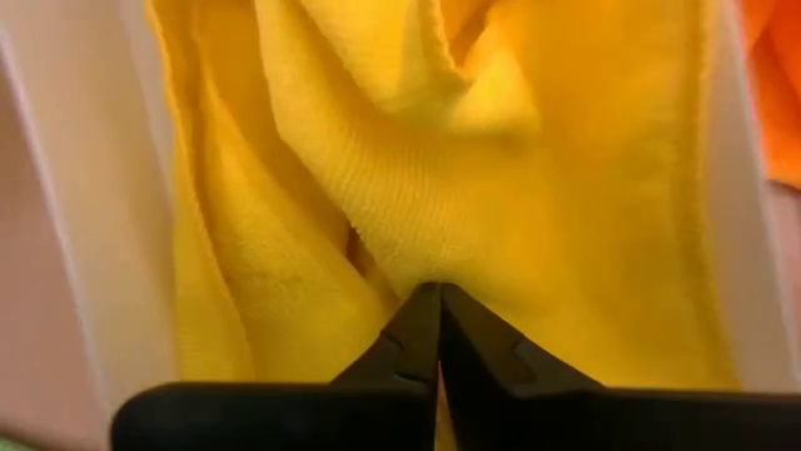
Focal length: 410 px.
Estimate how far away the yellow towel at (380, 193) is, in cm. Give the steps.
Physical size ≈ 14.5 cm
Edges: (175, 193), (701, 193)
Size in pixels = 701 − 175 = 526 px
Depth = focal length × physical size ÷ size in pixels = 410 × 14.5 ÷ 526 = 11.3 cm
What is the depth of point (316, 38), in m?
0.104
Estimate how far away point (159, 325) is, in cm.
13.0
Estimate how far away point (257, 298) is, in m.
0.111
